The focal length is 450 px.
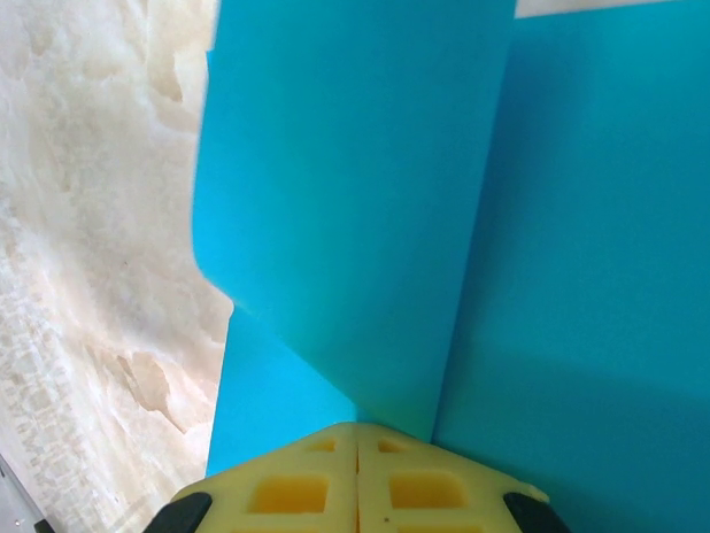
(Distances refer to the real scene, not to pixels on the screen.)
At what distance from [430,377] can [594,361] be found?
1.06 inches

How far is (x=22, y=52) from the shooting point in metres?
0.151

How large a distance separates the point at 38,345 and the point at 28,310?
0.85 inches

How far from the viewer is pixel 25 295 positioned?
0.798ft

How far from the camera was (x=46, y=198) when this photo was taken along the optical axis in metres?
0.177

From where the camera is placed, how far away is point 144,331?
0.491 ft

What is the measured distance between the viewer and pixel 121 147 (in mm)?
124

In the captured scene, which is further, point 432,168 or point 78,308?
point 78,308

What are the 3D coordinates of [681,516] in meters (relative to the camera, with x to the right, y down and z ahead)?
(0.040, 0.031, 0.054)

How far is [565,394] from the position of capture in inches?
2.36

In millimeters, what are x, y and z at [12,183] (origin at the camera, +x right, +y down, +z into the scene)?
(-152, -37, 200)

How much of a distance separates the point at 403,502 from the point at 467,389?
2.1 centimetres

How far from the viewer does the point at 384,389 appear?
7.9cm

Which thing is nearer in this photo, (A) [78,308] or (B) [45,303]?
(A) [78,308]

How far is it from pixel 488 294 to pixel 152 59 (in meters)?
0.091

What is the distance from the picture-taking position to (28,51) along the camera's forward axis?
14.7 cm

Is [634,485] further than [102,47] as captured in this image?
No

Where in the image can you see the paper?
(359, 200)
